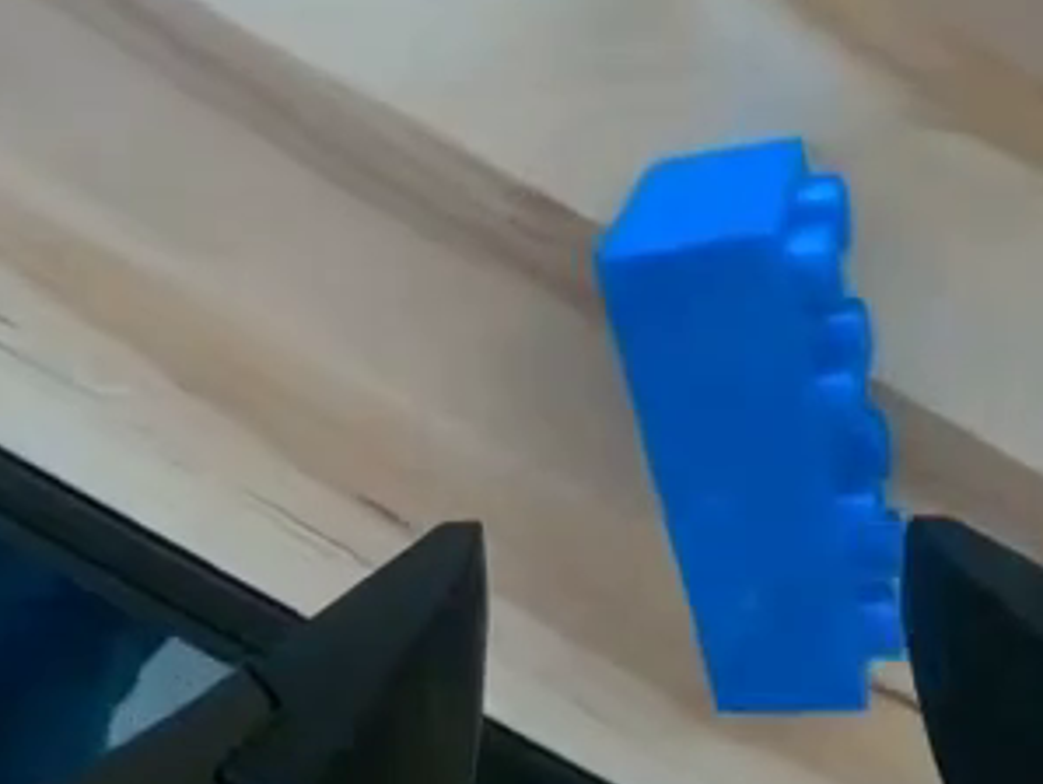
Operator: What's the depth to the blue block?
A. 4.6 inches
B. 3.0 inches
C. 2.0 inches
D. 7.0 inches
Robot: A. 4.6 inches
Operator: Is the blue block's width under 2 inches?
A. No
B. Yes
Robot: B. Yes
Operator: How long is the blue block, as best you can tell?
A. 4.5 inches
B. 2.7 inches
C. 1.0 inches
D. 1.7 inches
Robot: B. 2.7 inches
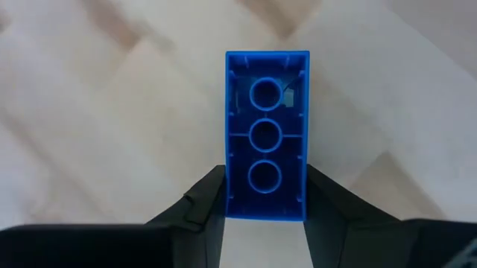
Operator: What's the depth to the blue block?
A. 2.3 inches
B. 3.7 inches
Robot: B. 3.7 inches
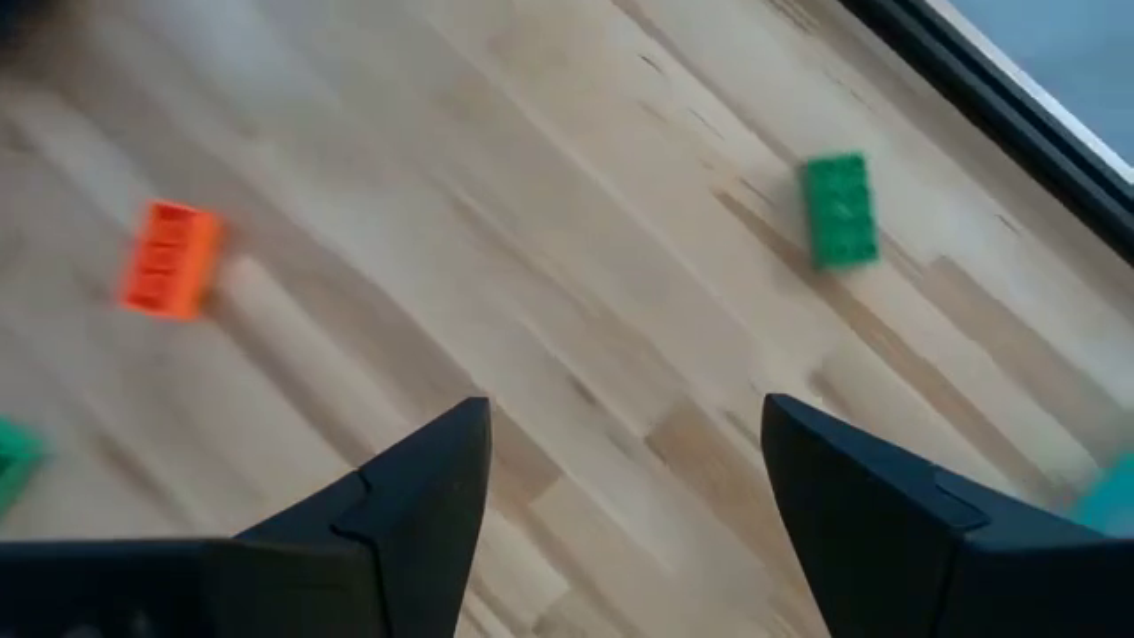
Operator: What's the depth to the green block at pixel <837, 183>?
A. 12.6 inches
B. 20.6 inches
C. 33.6 inches
D. 54.7 inches
Robot: A. 12.6 inches
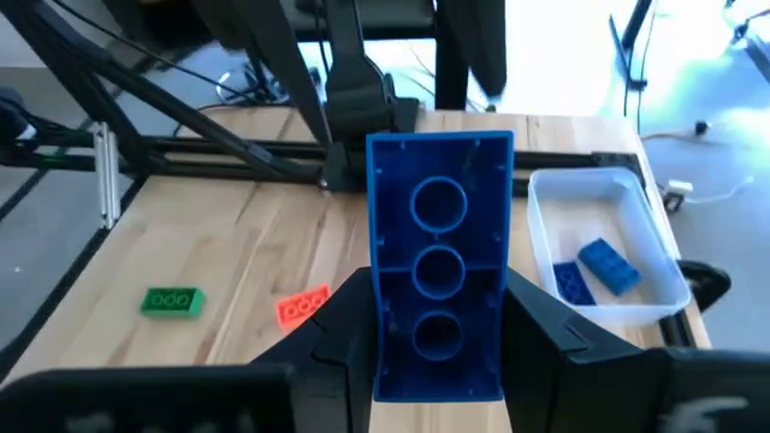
Operator: What's the depth to the green block at pixel <172, 302>?
A. 18.0 inches
B. 39.5 inches
Robot: A. 18.0 inches
